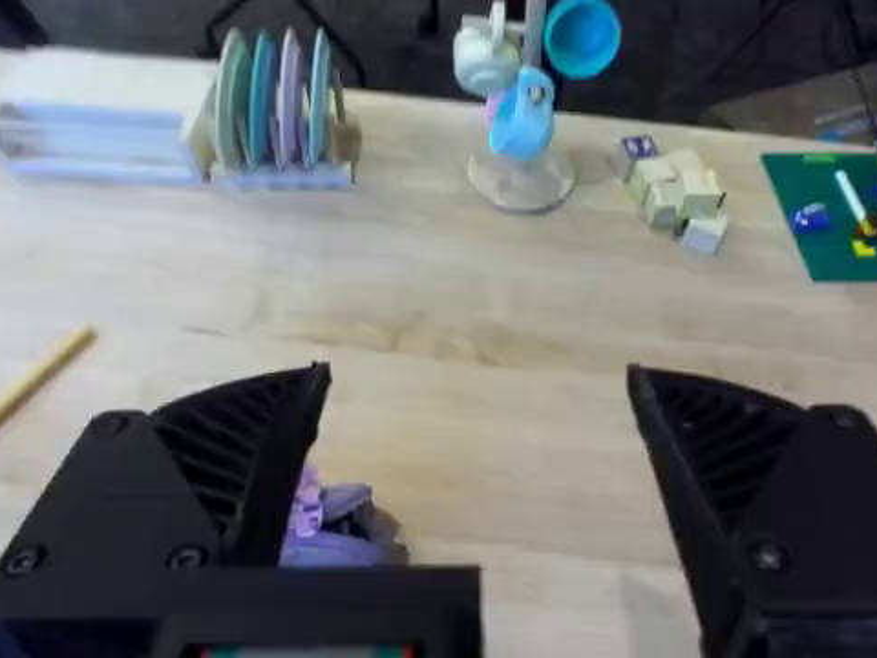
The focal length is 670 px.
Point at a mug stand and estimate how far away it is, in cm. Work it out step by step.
Location: (527, 185)
Edge pixels: (470, 181), (574, 181)
Size in pixels = 574 - 470 = 104 px
Real size ≈ 9.8 cm
Depth = focal length × real size / size in pixels = 670 × 9.8 / 104 = 63.1 cm
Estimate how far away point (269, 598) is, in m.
0.10
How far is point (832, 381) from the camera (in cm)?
52.6
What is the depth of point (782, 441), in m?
0.14
